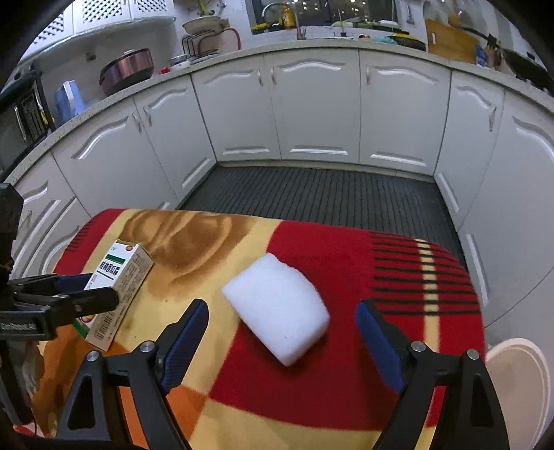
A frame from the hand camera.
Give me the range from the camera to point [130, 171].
Around 28.1 in.

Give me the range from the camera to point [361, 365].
Around 4.2 in.

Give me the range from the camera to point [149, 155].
Around 31.3 in.

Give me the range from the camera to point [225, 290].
Around 4.9 in.

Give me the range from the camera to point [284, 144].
Around 44.6 in.

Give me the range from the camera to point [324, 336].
Around 4.9 in.

